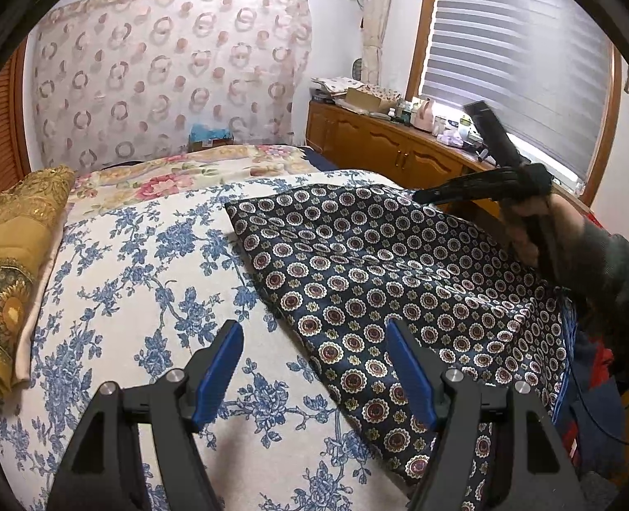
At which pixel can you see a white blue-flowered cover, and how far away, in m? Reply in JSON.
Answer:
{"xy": [144, 281], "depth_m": 0.198}

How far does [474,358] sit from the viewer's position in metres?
0.163

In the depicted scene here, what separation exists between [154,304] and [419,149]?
1472mm

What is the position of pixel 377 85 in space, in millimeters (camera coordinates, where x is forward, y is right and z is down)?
(1760, 532, -1443)

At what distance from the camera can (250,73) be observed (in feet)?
5.161

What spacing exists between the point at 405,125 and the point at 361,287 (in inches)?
68.32

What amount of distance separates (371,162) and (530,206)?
60.62 inches

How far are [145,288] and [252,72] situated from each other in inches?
80.65

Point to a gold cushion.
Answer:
[15,252]

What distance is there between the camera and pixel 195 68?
1.346 m

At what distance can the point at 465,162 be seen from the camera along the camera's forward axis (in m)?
1.060

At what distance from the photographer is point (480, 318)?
7.45 inches

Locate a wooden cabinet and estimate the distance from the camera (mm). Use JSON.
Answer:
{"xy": [400, 149], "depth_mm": 1385}

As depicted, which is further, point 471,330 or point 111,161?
point 111,161

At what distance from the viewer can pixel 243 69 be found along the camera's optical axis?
1.532 meters

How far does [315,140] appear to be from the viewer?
211.9 cm

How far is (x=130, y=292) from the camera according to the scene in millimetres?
185

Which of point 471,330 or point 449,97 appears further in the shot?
point 449,97

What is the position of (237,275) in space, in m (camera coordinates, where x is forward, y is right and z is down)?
(0.223, -0.070, 0.018)
